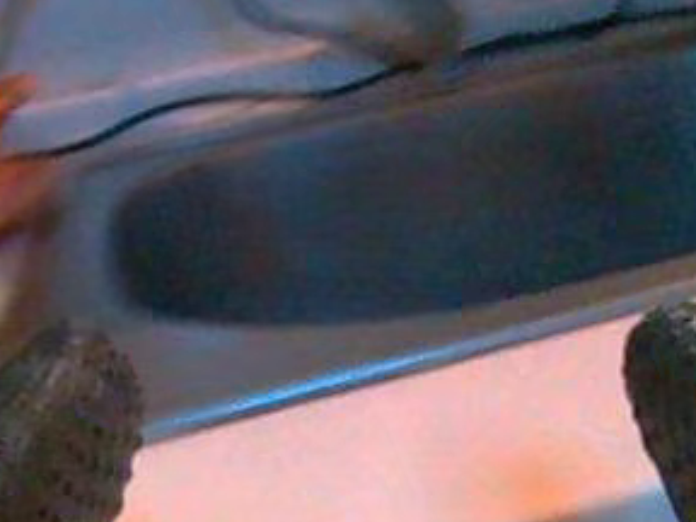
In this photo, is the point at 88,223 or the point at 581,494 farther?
the point at 88,223

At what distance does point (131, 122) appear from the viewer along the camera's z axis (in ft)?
2.14

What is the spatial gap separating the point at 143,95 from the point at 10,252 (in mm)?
268

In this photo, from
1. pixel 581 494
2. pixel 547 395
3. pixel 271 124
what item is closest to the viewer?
pixel 581 494

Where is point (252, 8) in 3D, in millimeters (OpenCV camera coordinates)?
(-63, -166, 649)

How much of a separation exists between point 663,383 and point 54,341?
0.06 metres

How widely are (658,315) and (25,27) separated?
23.28 inches

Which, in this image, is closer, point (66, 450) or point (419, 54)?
point (66, 450)

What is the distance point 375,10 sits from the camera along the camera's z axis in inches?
26.03

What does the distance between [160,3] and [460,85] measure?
0.663ft

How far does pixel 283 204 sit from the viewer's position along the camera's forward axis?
0.59m

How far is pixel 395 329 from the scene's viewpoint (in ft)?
0.85

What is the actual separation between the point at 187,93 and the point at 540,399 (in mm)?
494

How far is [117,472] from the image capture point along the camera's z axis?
9.9 centimetres

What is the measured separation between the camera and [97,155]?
1.981ft

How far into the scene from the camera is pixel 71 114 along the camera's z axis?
2.111 feet

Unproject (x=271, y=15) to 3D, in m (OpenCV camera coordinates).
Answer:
(-0.051, -0.162, 0.653)

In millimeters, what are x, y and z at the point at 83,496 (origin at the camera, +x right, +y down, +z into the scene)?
(-24, 22, 88)

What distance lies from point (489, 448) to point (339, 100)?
46.7cm

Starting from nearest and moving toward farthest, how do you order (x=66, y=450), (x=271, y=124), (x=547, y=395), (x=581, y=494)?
(x=66, y=450) < (x=581, y=494) < (x=547, y=395) < (x=271, y=124)

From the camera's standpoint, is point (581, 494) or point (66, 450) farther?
point (581, 494)

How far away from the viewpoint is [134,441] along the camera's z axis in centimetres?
10.6

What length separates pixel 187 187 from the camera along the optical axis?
1.834ft
